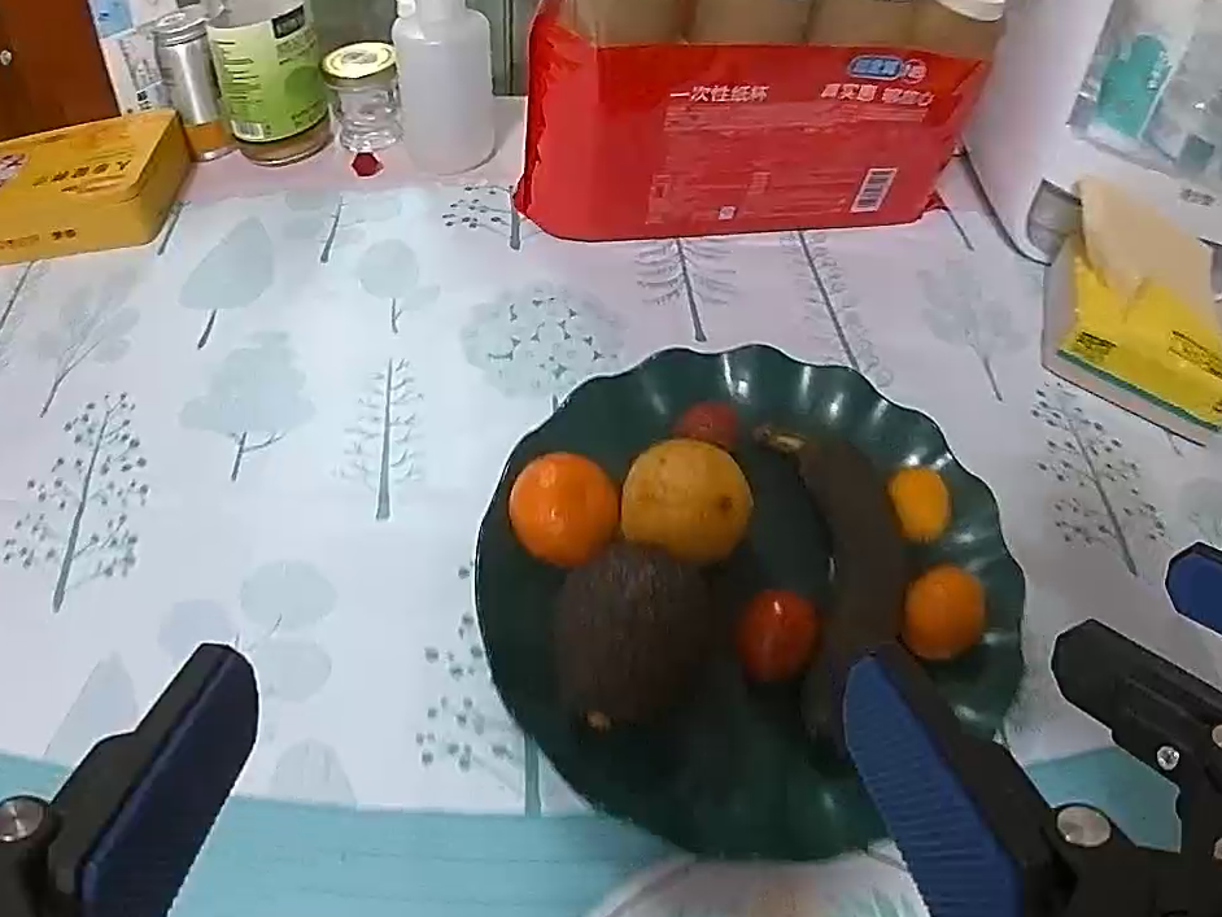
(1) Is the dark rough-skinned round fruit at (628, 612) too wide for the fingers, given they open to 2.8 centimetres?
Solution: Yes.
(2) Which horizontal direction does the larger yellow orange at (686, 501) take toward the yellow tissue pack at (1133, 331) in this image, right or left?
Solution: Right.
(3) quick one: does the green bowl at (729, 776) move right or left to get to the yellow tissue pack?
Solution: Right.
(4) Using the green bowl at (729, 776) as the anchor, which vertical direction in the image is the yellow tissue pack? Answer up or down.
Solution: Up.
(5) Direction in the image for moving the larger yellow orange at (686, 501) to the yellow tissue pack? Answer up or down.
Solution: Up.
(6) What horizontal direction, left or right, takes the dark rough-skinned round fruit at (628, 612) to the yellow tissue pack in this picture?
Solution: Right.
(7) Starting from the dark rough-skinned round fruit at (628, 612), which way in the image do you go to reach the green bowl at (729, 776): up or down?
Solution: Down.
